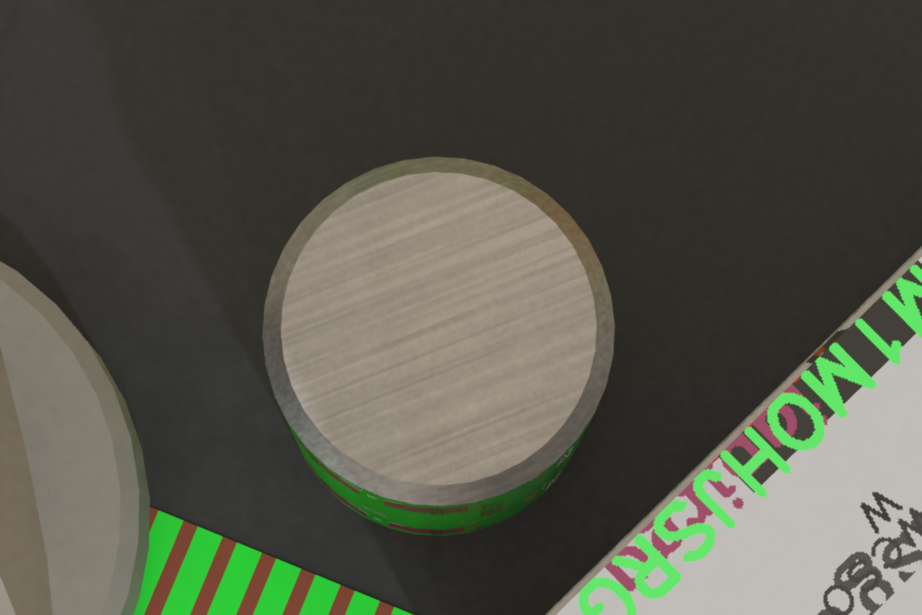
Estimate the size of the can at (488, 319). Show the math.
Real size ≈ 7.3 cm
Edge pixels: (287, 420), (600, 263)
Apparent size = sqrt((600 - 287)^2 + (420 - 263)^2) = 350 px
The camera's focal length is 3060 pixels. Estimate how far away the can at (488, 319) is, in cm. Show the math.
Depth = focal length * real size / apparent size = 3060 * 7.3 / 350 = 63.8 cm
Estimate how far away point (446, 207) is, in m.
0.641
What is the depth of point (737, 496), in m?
0.453
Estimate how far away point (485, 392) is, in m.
0.636
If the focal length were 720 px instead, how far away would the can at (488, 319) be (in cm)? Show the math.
Depth = focal length * real size / apparent size = 720 * 7.3 / 350 = 15.0 cm
